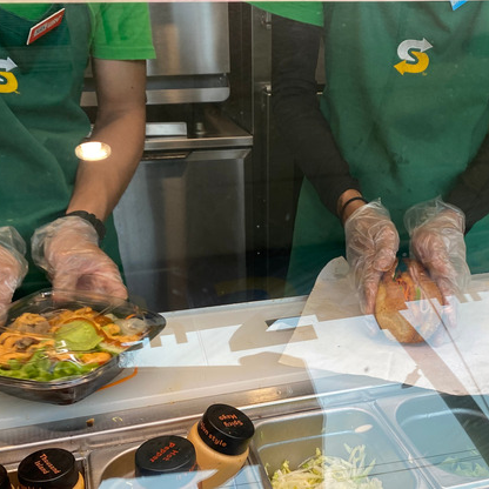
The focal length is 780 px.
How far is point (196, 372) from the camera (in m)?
0.91
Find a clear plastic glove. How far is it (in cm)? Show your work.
Pixel: (370, 249)
Edge pixels: (367, 313), (373, 201)
Apparent span = √((373 − 367)² + (313 − 201)²) = 112 px
Physical span ≈ 15.9 cm
Distance = focal length × physical span / apparent span = 780 × 15.9 / 112 = 110.7 cm
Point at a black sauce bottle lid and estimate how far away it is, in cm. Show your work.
Pixel: (165, 456)
Edge pixels: (134, 461), (194, 450)
Apparent span = √((194 − 134)² + (461 − 450)²) = 61 px
Physical span ≈ 5.7 cm
Distance = focal length × physical span / apparent span = 780 × 5.7 / 61 = 72.9 cm
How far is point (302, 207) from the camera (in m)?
1.24
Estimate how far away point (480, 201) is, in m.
1.22
